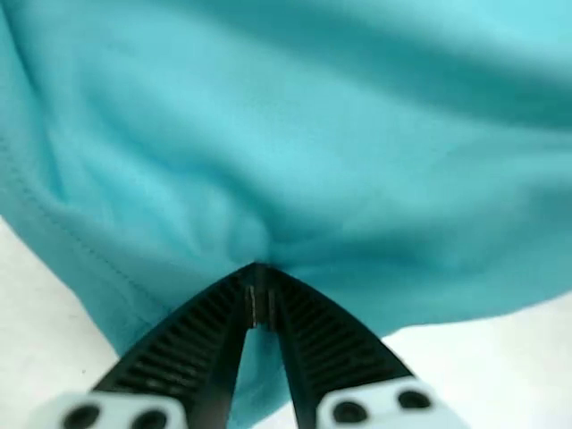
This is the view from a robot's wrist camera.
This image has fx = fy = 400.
How far from the camera would you say the spot at (198,173) is? Answer in inches. No need to be exact.
Looks like 4 in.

Looking at this photo, what's the depth of the spot at (329,239)? Answer in inches. No need to be exact.
5 in from the camera.

Measure the spot at (106,274) to the spot at (360,41), straight line. Answer in inches. No need to be exact.
4 in

Judging from the image, how far is the spot at (37,352) from the spot at (198,173)? Answer in inches. No need to be exact.
Estimated: 3 in.

For this image, determine the depth of the spot at (37,352). Answer in inches. No need to be exact.
Its depth is about 5 in.

